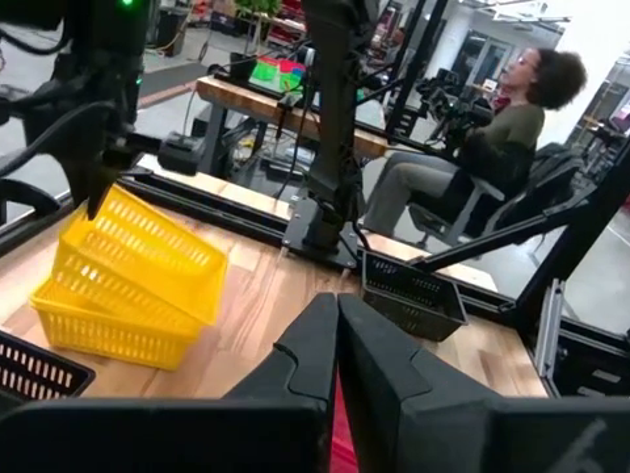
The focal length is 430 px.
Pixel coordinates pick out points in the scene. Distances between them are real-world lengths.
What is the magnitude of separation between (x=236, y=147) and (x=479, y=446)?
8.287 ft

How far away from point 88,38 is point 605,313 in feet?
11.486

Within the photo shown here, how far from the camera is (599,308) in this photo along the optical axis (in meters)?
2.988

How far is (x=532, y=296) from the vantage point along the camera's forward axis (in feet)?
2.276

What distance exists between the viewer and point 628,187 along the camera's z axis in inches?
23.79

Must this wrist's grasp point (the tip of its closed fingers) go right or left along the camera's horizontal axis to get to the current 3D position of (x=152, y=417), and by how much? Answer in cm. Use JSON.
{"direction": "left", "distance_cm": 2.0}

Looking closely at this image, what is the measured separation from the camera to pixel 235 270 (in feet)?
2.016

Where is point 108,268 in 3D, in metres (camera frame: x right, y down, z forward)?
(-0.186, 0.029, 0.375)

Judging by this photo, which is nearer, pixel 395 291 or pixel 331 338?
pixel 331 338

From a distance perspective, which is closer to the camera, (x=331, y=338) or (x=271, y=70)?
(x=331, y=338)

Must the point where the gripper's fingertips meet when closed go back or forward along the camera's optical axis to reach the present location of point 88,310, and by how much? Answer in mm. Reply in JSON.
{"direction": "forward", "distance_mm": 276}

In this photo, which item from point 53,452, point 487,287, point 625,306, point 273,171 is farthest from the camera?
point 625,306

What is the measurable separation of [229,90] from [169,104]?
2.464 m

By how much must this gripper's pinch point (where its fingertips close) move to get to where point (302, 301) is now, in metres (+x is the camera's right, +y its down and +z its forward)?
(-0.025, 0.072, 0.491)

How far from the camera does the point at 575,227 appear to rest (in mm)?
639

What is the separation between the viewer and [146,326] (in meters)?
0.391

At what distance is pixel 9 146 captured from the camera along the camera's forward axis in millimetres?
2413

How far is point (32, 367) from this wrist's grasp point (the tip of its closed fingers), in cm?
34.3

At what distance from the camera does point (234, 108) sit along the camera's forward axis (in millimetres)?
1660

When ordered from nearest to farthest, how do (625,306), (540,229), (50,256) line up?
(50,256) → (540,229) → (625,306)

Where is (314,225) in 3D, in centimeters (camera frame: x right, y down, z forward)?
(-0.2, -1.8, 69.9)

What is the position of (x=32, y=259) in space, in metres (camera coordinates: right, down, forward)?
(-0.338, 0.027, 0.494)

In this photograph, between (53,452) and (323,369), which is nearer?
(53,452)

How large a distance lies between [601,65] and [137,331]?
16.431 ft

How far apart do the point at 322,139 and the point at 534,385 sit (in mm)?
462

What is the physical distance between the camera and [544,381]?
0.621 meters

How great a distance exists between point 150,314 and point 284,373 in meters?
0.372
